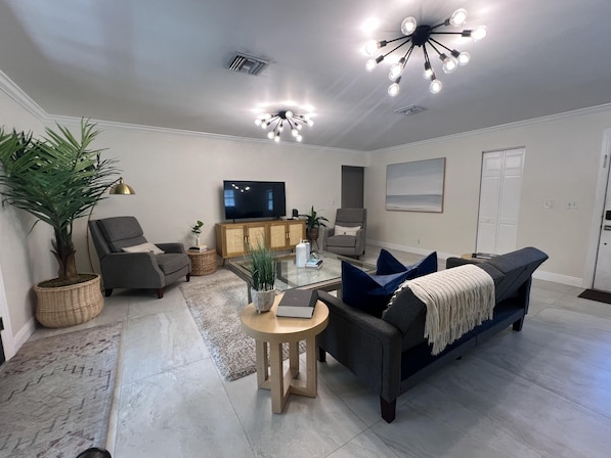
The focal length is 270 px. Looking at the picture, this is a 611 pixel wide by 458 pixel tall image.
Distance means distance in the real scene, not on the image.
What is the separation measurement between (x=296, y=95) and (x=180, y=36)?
131 cm

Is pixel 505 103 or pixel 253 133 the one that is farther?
pixel 253 133

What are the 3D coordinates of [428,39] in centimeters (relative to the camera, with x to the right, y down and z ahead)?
(85, -132, 184)

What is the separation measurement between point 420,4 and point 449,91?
1530 millimetres

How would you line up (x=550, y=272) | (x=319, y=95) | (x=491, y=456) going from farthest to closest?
(x=550, y=272)
(x=319, y=95)
(x=491, y=456)

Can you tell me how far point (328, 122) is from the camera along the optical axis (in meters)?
3.96

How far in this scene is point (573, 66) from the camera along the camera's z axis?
2.25 meters

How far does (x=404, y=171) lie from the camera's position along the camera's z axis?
5.72 metres

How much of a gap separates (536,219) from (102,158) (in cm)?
643

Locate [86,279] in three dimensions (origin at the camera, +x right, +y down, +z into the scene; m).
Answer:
(-2.24, 0.52, 2.77)

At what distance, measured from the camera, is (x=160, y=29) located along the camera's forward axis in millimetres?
1791

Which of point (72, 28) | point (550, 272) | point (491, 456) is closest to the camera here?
point (491, 456)

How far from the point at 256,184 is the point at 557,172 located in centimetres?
463

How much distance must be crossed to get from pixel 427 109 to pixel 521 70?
1178 millimetres

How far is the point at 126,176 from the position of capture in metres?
4.07

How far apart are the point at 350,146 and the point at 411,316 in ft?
16.7

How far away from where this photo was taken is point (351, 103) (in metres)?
3.19

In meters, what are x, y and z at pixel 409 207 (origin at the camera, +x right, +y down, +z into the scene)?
(2.26, -0.47, 5.71)

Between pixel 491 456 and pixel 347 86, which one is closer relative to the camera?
pixel 491 456

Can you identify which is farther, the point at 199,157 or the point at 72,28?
the point at 199,157

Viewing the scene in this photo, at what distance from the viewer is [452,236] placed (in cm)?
499

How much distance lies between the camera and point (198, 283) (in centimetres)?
382

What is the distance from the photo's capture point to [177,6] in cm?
158
